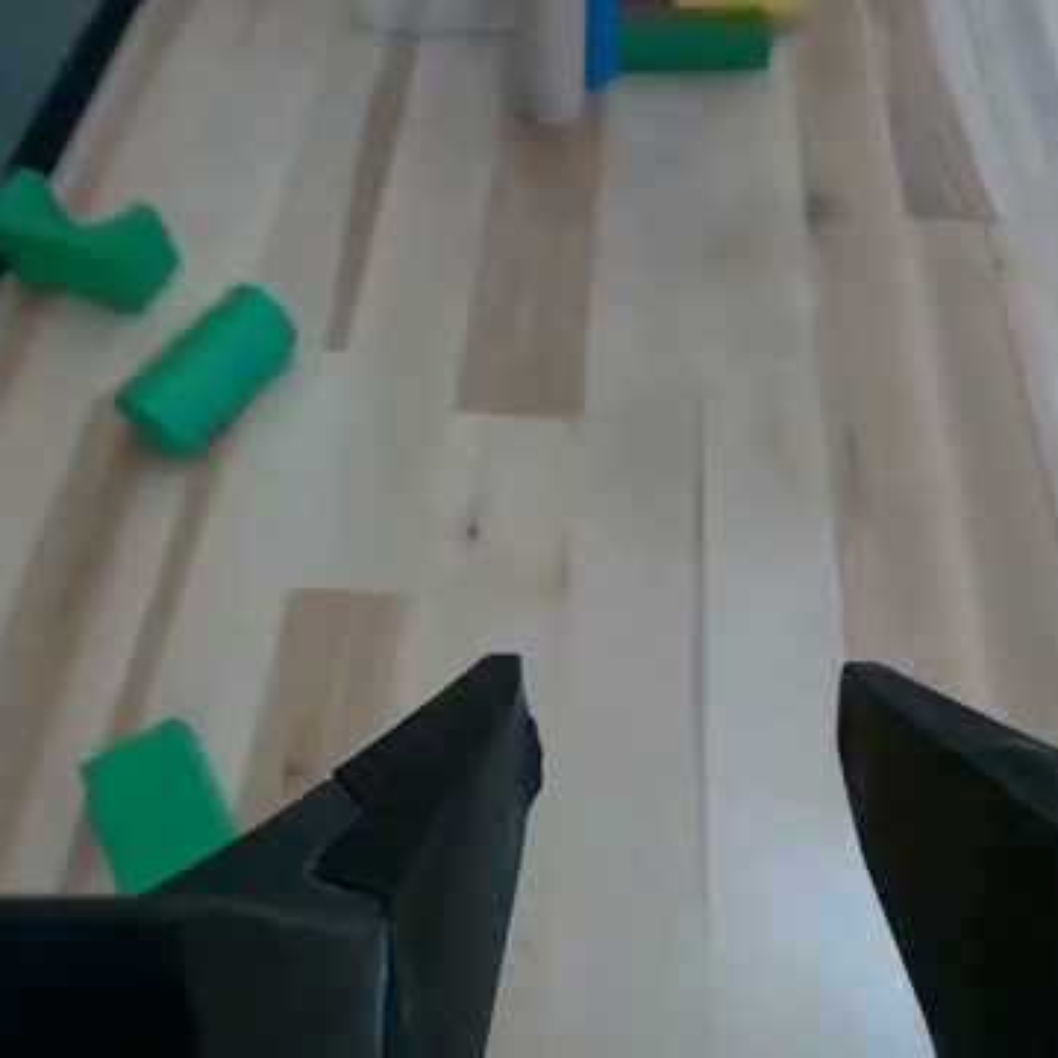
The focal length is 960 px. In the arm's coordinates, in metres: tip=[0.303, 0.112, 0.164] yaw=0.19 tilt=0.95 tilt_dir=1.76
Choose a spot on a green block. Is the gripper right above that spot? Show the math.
Green block: pixel (104, 263)
Spot straight below the gripper: (638, 966)
Offset right in the image ~ -0.190 m
Offset up in the image ~ 0.228 m
Image right, in the arm's axes = (cos(yaw), sin(yaw)) = (cos(0.19), sin(0.19)) = (0.982, 0.189)
Image up, in the arm's axes = (-sin(yaw), cos(yaw)) = (-0.189, 0.982)
Move = offset right * image right + offset up * image up = -0.190 * (0.982, 0.189) + 0.228 * (-0.189, 0.982) = (-0.230, 0.188) m
Target = tip + move = (0.303, 0.112) + (-0.230, 0.188) = (0.073, 0.300) m
Length of the move = sqrt((-0.230)**2 + 0.188**2) = 0.297 m
Lined up (within 0.02 m)? 0.297 >= 0.02, so no
